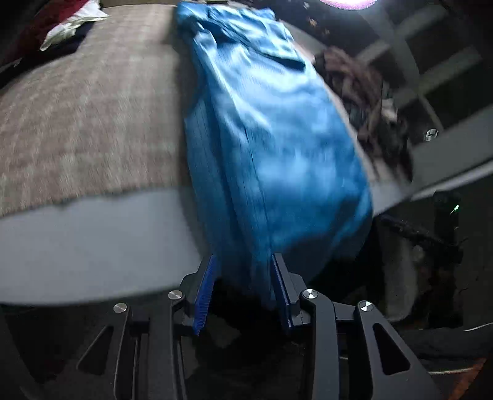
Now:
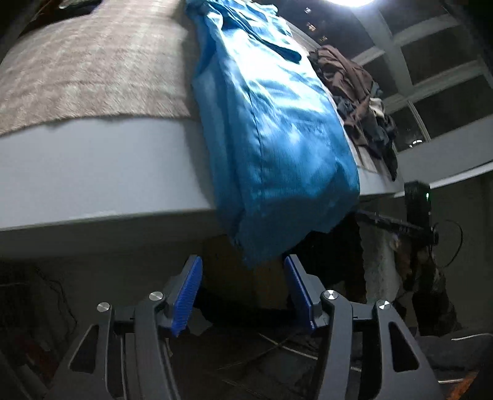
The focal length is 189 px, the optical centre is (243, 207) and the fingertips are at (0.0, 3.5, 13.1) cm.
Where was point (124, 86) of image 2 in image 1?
[121, 151]
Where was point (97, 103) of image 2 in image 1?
[98, 176]
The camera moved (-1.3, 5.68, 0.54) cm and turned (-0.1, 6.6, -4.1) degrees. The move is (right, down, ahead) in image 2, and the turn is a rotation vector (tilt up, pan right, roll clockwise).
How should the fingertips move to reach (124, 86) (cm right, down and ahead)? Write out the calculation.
Same point in image 1: (121, 151)
Lens distortion: too large to triangulate
Depth by eye: about 13.3 cm
Right of the camera: about -12.1 cm
Down from the camera: about -12.3 cm
From the fingertips = (right, down, depth) - fingertips = (-12.1, -12.3, 13.3) - (0.0, 3.5, 13.1) = (-12.1, -15.8, 0.2) cm
Between the fingers? no
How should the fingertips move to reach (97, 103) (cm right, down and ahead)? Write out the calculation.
Same point in image 1: (98, 176)
Lens distortion: too large to triangulate
Depth by eye: about 11.5 cm
Right of the camera: about -13.5 cm
Down from the camera: about -9.6 cm
From the fingertips = (right, down, depth) - fingertips = (-13.5, -9.6, 11.5) - (0.0, 3.5, 13.1) = (-13.5, -13.1, -1.6) cm
Between the fingers? no
